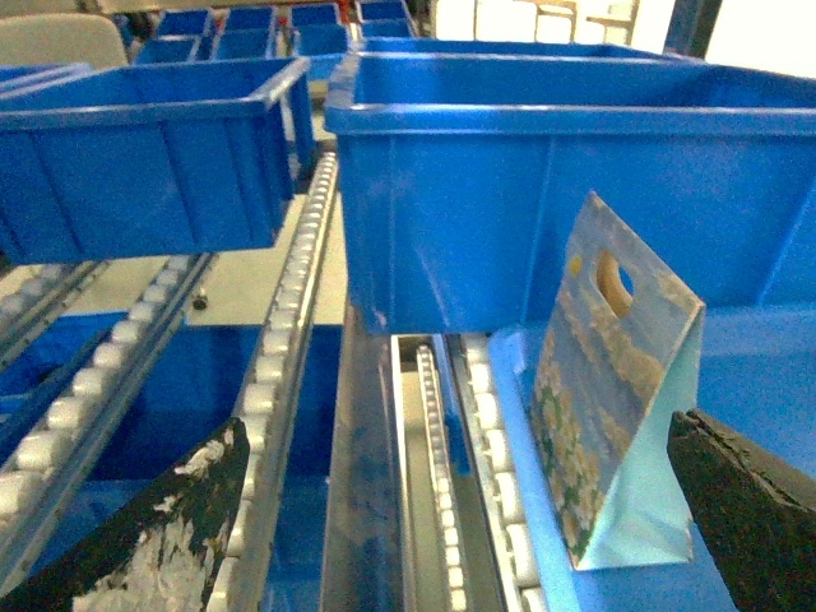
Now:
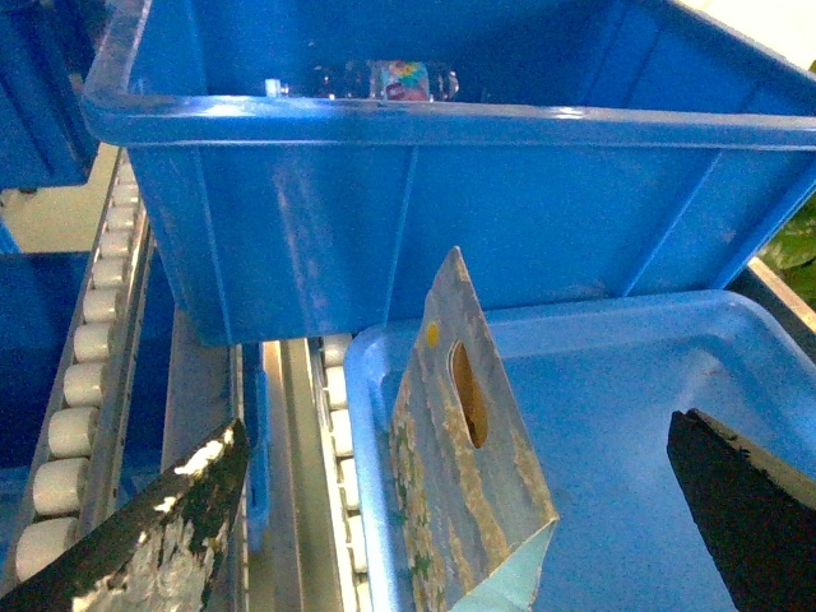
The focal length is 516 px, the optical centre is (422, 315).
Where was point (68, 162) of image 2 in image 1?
[263, 232]
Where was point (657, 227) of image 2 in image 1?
[781, 228]
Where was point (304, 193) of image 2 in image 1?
[465, 181]
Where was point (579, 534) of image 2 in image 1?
hidden
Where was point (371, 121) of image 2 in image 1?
[520, 117]
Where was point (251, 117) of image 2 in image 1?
[434, 115]
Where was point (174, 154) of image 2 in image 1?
[377, 145]
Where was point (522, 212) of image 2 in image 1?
[646, 206]
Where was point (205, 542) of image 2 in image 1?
on the gripper
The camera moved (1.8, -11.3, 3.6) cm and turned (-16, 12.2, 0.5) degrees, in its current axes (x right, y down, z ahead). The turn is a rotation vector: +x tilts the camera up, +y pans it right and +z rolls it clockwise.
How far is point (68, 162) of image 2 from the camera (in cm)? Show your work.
In image 1: (263, 232)
Lens distortion: small
With the camera's turn undone = (263, 232) rotated by (16, -12.2, -0.5) degrees = (107, 57)
Shift in y = 57 - 162 = -105 px
Pixels from centre = 57 - 315 = -258 px
Depth = (focal length * move down - pixels from centre * move ahead) / shift = (516 * (-11.3) - (-258) * 3.6) / (-105) = (-5830.8 - (-928.8)) / (-105) = -4902 / (-105) = 46.7 cm
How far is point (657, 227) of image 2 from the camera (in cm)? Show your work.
In image 1: (781, 228)
Lens distortion: small
With the camera's turn undone = (781, 228) rotated by (16, -12.2, -0.5) degrees = (658, 86)
Shift in y = 86 - 227 = -141 px
Pixels from centre = 86 - 315 = -229 px
Depth = (focal length * move down - pixels from centre * move ahead) / shift = (516 * (-11.3) - (-229) * 3.6) / (-141) = (-5830.8 - (-824.4)) / (-141) = -5006.4 / (-141) = 35.5 cm
